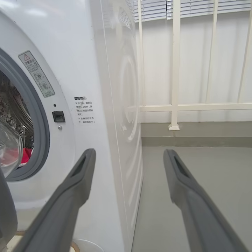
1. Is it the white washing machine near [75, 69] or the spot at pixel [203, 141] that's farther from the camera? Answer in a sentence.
That's the spot at pixel [203, 141].
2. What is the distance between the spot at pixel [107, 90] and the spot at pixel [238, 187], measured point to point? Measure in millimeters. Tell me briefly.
Around 800 mm, point to point.
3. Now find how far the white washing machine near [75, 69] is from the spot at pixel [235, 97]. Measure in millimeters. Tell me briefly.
Around 1280 mm, point to point.
